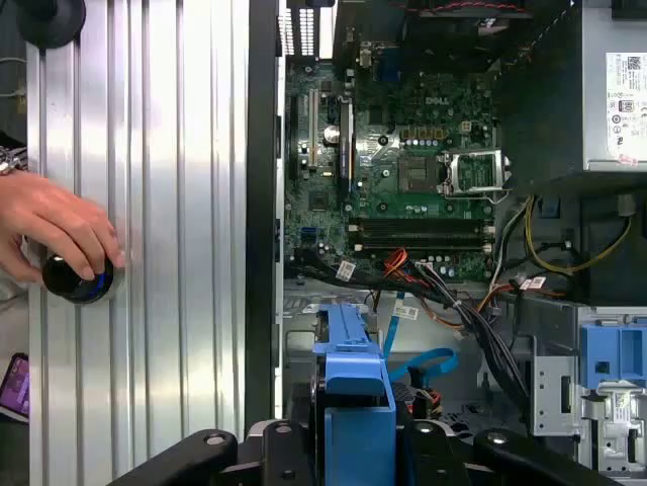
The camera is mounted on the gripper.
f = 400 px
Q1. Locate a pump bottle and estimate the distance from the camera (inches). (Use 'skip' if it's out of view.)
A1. skip

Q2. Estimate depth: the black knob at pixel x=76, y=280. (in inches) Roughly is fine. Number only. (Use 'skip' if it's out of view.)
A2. 16

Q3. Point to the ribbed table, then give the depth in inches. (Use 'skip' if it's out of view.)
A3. x=171, y=203, 18 in

